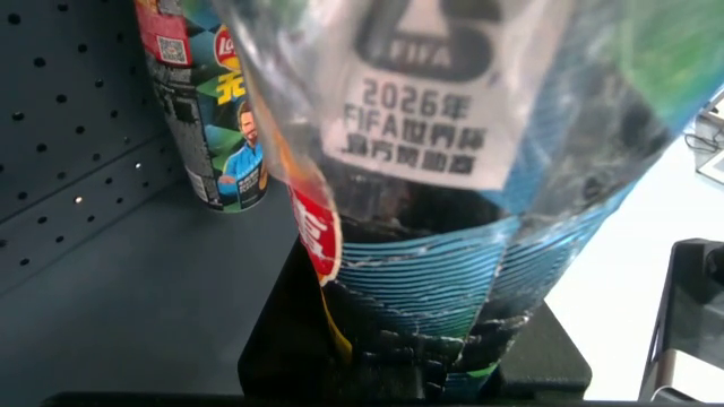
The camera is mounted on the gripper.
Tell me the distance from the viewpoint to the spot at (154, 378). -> Looks like 20.7 cm.
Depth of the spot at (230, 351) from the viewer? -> Around 22.4 cm.
